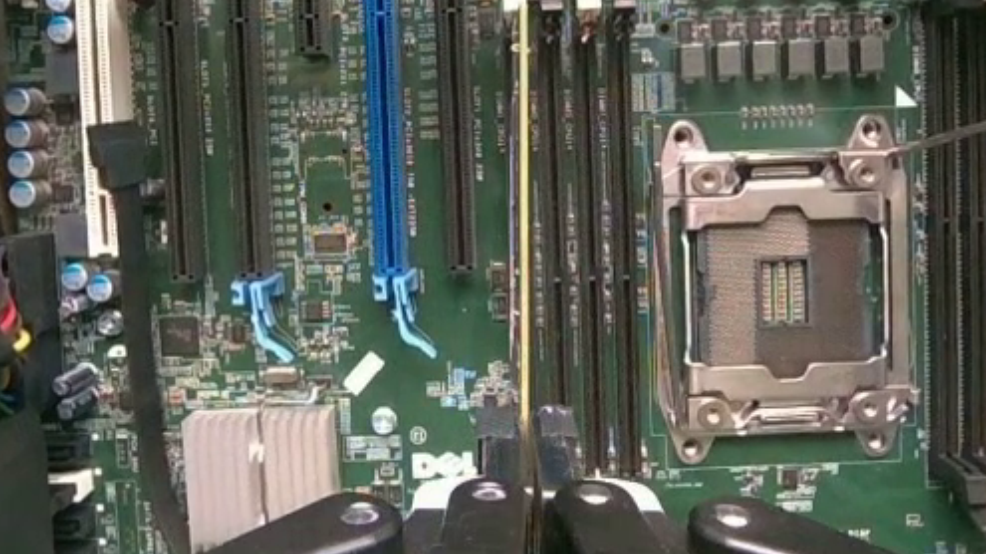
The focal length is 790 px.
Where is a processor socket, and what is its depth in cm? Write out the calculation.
Location: (781, 248)
Endpoints: (777, 154), (787, 433)
Span in pixels = √((787 − 777)² + (433 − 154)²) = 279 px
True span ≈ 8.3 cm
Distance = focal length × true span / span in pixels = 790 × 8.3 / 279 = 23.5 cm
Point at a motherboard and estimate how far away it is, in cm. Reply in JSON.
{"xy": [391, 142], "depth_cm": 22.6}
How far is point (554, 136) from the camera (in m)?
0.232
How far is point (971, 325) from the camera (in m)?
0.229
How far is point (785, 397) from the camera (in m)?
0.231
